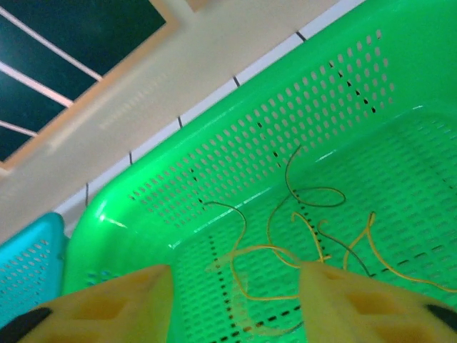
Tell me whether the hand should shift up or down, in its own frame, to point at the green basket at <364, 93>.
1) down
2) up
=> 2
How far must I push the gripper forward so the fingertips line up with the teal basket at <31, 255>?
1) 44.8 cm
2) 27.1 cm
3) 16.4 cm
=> 3
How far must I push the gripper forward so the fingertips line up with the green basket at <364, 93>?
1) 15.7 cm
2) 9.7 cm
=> 1
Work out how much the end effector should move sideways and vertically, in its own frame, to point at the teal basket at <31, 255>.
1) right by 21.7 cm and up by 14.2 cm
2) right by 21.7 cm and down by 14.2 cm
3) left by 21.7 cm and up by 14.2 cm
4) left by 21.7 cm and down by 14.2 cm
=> 4
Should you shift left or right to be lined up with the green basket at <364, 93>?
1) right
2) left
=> 1
